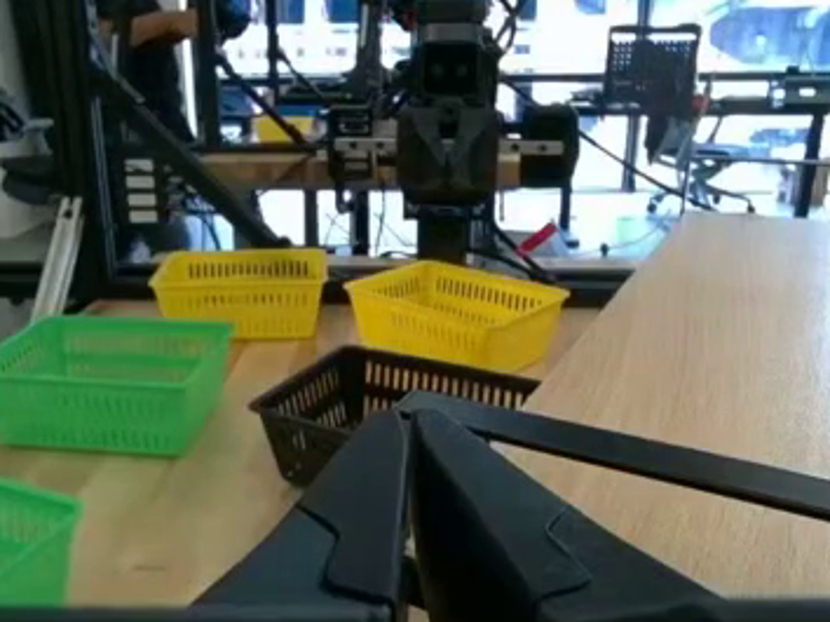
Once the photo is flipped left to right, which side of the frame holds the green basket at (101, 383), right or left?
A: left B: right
B
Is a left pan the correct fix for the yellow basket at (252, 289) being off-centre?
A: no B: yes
B
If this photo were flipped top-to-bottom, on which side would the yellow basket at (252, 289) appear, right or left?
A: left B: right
A
